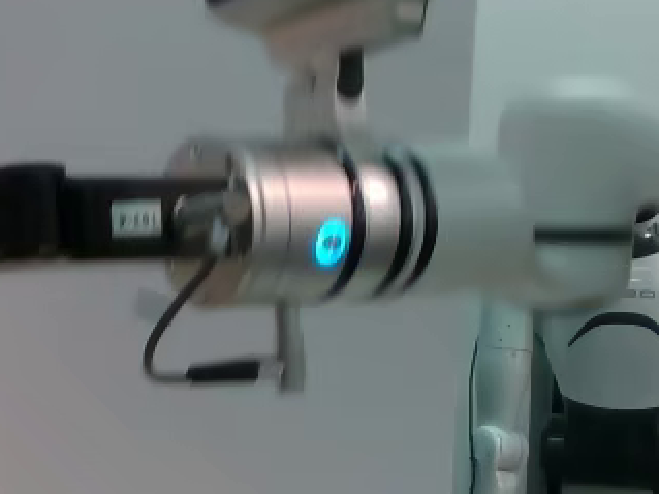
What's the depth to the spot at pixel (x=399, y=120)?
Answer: about 82.2 centimetres
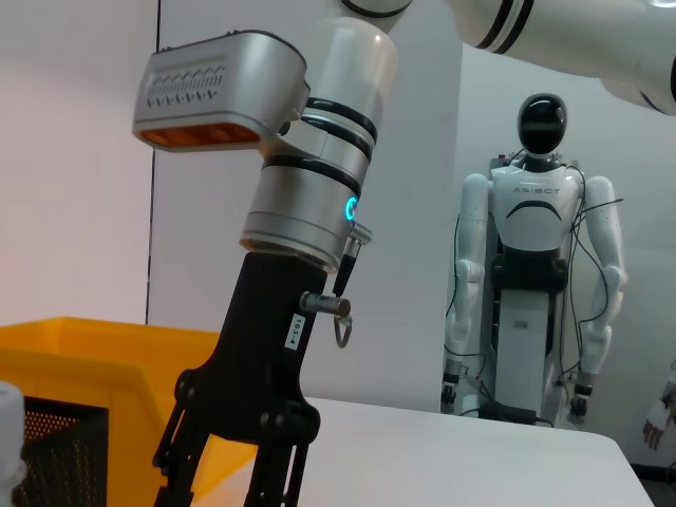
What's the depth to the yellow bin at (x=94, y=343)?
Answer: about 58.2 centimetres
